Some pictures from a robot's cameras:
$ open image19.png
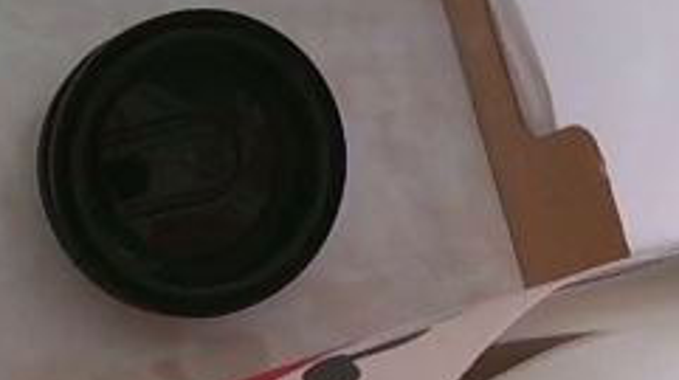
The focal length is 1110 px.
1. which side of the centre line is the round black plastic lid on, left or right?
Left
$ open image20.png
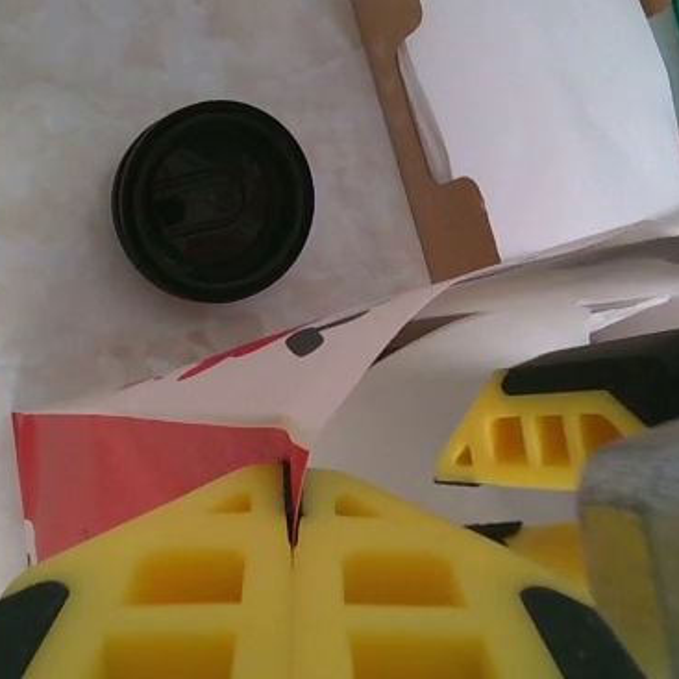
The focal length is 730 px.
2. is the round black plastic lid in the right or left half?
Left
